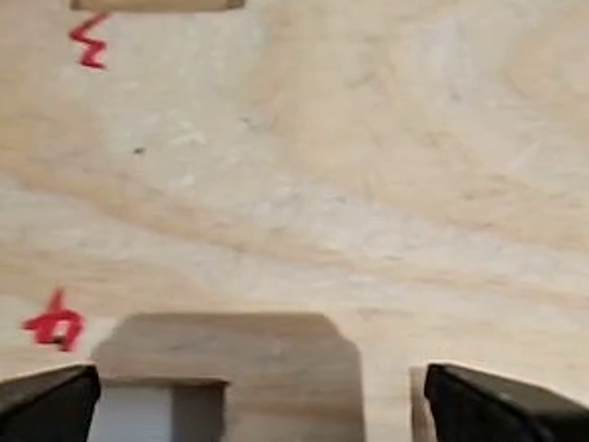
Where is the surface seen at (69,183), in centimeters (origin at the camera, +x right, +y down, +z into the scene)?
(-4.3, -0.7, 11.8)

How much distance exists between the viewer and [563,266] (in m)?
0.112

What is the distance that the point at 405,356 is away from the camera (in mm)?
104

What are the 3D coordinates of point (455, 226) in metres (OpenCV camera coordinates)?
(0.029, 0.001, 0.116)

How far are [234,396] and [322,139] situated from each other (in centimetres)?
5.4

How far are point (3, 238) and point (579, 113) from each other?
11.2 centimetres

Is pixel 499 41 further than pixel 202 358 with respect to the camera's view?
Yes

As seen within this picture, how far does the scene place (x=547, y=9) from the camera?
139 millimetres

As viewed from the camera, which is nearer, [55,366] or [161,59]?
[55,366]

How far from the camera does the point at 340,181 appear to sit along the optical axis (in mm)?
121

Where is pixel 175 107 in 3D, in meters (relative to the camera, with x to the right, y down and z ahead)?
(-0.024, -0.022, 0.128)

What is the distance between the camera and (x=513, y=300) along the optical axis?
0.357 ft

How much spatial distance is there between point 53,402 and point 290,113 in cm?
7.4

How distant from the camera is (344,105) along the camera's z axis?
12.9 cm

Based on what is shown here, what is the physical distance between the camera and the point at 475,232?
115mm

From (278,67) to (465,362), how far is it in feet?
0.231

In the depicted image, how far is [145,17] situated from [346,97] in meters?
0.046

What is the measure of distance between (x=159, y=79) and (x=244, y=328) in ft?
0.184

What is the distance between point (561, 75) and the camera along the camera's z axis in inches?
5.19

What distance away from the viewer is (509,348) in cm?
10.5
